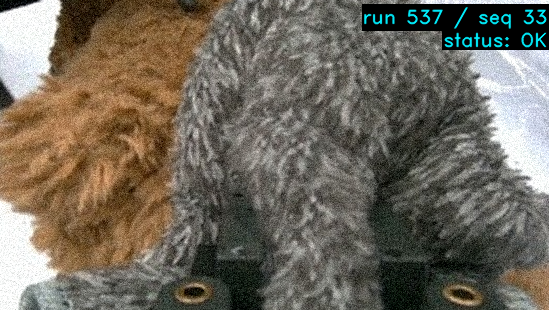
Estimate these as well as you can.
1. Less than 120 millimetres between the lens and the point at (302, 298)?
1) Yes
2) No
1
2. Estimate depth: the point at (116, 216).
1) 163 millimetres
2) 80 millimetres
1
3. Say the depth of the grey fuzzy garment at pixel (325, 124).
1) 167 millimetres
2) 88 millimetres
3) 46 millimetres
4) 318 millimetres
2
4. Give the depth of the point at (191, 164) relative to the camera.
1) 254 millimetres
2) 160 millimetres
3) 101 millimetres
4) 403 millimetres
3
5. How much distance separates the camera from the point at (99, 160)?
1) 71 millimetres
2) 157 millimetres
2
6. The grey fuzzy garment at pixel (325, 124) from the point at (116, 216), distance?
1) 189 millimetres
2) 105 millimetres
2
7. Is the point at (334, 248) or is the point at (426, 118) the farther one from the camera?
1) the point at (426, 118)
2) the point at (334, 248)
1
